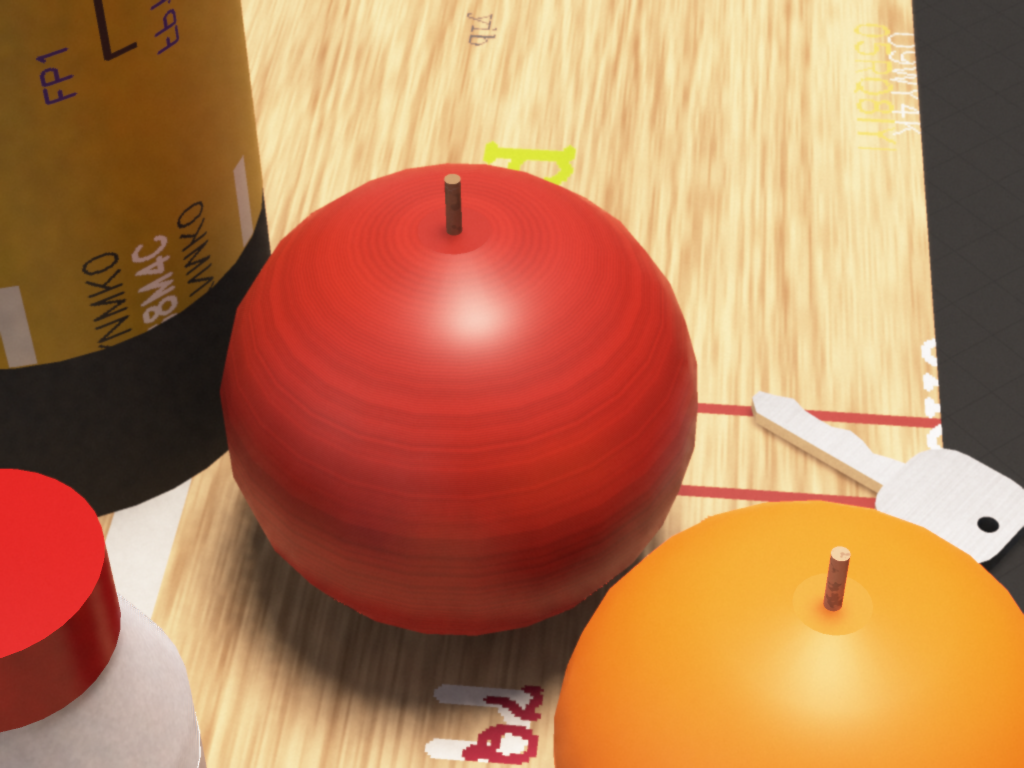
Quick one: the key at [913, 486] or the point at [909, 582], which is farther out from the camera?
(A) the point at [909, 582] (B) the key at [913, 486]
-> B
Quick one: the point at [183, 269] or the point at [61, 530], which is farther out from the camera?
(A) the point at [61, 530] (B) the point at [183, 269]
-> B
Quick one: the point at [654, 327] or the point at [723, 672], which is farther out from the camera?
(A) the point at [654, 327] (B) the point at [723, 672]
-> A
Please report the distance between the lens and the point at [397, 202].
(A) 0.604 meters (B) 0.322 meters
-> B
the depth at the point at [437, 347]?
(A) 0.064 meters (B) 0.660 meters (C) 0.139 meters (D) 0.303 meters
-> D
